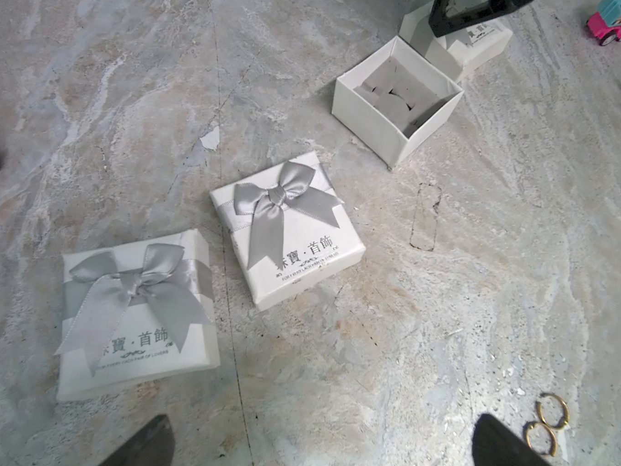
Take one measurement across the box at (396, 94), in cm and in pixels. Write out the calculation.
Actual size ≈ 7.9 cm
Endpoints: (357, 136), (427, 62)
Size in the image = √((427 − 357)² + (136 − 62)²) = 102 px
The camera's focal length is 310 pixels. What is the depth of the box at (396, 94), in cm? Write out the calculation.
Depth = focal length × actual size ÷ size in the image = 310 × 7.9 ÷ 102 = 24.0 cm
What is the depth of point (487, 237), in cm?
24.0
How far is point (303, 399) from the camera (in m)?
0.194
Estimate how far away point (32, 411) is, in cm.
18.0
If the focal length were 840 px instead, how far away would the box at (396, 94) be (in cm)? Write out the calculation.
Depth = focal length × actual size ÷ size in the image = 840 × 7.9 ÷ 102 = 65.1 cm
